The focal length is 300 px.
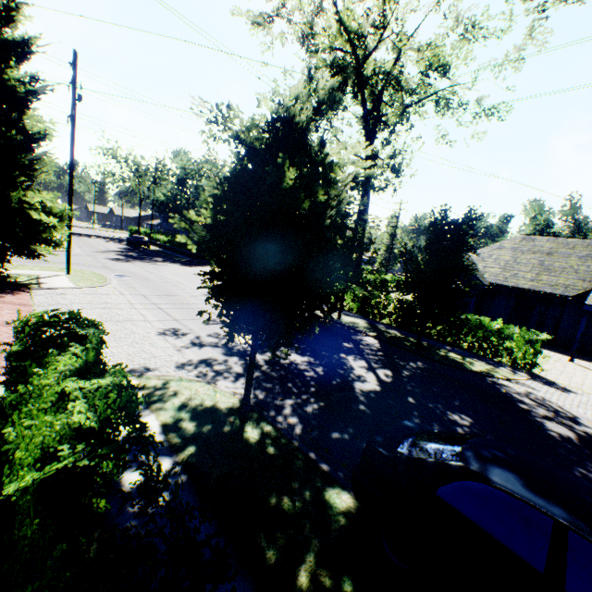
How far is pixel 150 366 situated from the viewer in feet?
25.9

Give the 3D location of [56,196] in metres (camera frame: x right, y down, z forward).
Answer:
(-11.78, -4.90, 14.59)

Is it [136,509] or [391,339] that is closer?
[136,509]

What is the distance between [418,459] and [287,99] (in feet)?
17.7

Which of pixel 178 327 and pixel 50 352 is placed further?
pixel 178 327

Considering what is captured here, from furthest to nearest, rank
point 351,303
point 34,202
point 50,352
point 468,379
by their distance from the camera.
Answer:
point 351,303 → point 34,202 → point 468,379 → point 50,352

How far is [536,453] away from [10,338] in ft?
45.0

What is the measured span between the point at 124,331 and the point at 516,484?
10.7 metres

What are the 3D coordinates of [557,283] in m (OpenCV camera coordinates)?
(17.89, -0.85, 20.27)

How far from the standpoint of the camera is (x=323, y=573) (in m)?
3.48

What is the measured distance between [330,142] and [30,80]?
52.7 ft

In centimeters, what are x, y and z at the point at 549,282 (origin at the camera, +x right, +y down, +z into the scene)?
(1761, -93, 2053)

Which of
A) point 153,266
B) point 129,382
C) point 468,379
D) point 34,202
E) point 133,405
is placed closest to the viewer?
point 133,405

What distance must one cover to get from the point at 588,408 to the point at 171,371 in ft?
44.1

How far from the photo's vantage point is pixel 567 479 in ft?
11.4

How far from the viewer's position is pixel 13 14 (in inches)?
460

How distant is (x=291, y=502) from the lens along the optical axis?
14.3ft

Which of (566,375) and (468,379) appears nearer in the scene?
(468,379)

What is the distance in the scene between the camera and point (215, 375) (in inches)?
318

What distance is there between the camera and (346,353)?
11594 mm

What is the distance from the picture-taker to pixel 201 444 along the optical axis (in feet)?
17.3

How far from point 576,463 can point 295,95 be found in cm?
960

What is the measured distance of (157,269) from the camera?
81.9 feet
